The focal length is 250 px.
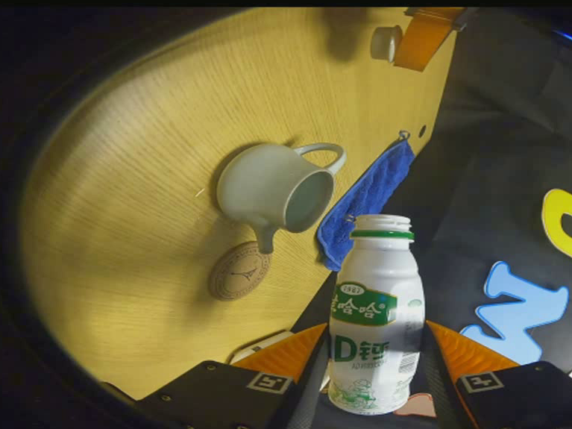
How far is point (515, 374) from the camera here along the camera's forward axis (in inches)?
1.48

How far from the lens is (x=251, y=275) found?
0.254 metres

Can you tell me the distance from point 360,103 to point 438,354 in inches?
11.70

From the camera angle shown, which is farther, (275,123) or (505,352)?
(505,352)

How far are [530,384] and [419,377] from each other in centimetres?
50.5

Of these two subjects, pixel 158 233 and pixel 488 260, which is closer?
pixel 158 233

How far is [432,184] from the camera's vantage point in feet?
2.220

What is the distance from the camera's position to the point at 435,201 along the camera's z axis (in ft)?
2.063

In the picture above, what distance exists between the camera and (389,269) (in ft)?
0.353

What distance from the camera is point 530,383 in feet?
0.094

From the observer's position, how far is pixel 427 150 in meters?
0.720

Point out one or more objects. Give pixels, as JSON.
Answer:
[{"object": "open teapot", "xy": [274, 187]}]

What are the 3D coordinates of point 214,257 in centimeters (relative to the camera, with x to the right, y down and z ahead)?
(-6.2, 3.7, 20.0)

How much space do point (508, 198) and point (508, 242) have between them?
0.685 feet

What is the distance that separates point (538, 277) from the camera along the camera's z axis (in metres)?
0.360

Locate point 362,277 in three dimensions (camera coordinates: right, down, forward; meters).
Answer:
(0.037, 0.034, 0.111)

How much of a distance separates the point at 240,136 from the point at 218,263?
0.390 feet

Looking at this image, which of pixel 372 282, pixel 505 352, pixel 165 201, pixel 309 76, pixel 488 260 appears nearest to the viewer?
pixel 372 282
